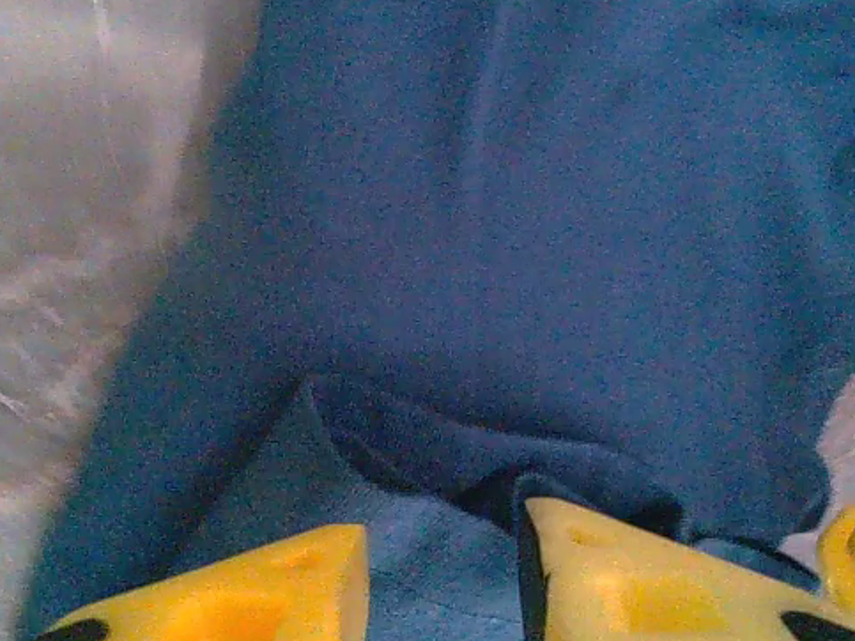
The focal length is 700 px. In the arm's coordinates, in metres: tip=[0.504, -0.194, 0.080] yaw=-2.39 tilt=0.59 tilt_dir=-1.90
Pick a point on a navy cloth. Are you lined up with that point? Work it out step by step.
Navy cloth: at (600, 144)
Going straight down, the gripper lands at: (333, 436)
Error right in the image ≈ 0.071 m
Error up in the image ≈ 0.051 m
Image right, in the arm's axes = (cos(yaw), sin(yaw)) = (cos(-2.39), sin(-2.39)) = (-0.731, -0.683)
Image up, in the arm's axes = (-sin(yaw), cos(yaw)) = (0.683, -0.731)
Move = error right * image right + error up * image up = 0.071 * (-0.731, -0.683) + 0.051 * (0.683, -0.731) = (-0.017, -0.086) m
Goal = tip + move = (0.504, -0.194) + (-0.017, -0.086) = (0.487, -0.280) m
Length of the move = sqrt((-0.017)^2 + (-0.086)^2) = 0.088 m
Lined up (within 0.02 m)? 0.088 >= 0.02, so no
